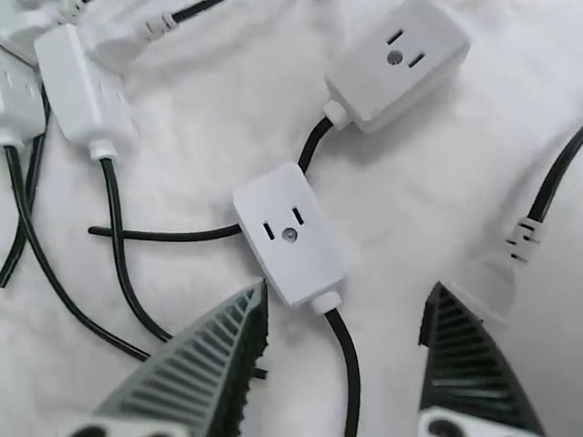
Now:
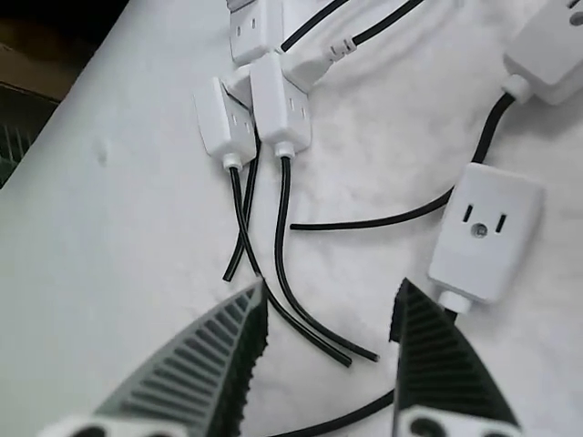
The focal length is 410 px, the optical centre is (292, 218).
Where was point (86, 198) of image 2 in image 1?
out of view
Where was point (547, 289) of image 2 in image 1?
[346, 309]
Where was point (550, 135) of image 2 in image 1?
[360, 162]
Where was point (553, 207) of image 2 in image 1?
[356, 232]
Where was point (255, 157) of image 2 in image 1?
[42, 132]
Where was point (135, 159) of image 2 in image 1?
out of view
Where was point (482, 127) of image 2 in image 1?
[302, 146]
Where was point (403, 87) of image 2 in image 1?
[227, 83]
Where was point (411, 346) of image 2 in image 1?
on the gripper
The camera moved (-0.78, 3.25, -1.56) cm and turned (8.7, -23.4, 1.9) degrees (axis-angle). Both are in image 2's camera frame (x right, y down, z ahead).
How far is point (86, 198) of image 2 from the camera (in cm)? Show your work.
Match in image 1: out of view, so can't triangulate
Depth by eye: about 35.1 cm
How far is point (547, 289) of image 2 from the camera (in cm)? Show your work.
Match in image 1: (346, 309)
Lens distortion: small
Corrected for the turn = (346, 309) rotated by (-8.7, 23.4, -1.9) degrees = (551, 394)
Shift in y = 394 - 289 = 105 px
Pixels from centre = 394 - 218 = 176 px
Depth = (focal length * move down - pixels from centre * move ahead) / shift = (410 * 3.25 - 176 * (-1.56)) / 105 = (1332.5 - (-274.56)) / 105 = 1607.06 / 105 = 15.3 cm
